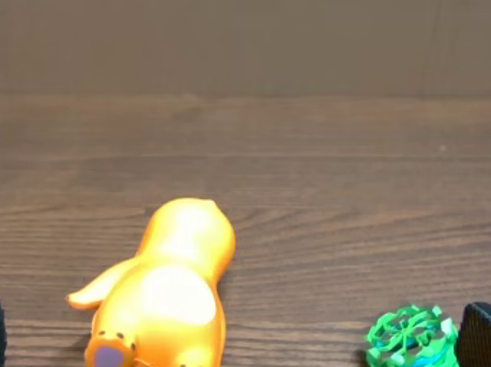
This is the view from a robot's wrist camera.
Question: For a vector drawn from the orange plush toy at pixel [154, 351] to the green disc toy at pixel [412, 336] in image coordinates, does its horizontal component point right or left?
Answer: Right.

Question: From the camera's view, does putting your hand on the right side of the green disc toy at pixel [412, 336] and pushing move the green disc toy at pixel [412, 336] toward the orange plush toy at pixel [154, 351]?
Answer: Yes.

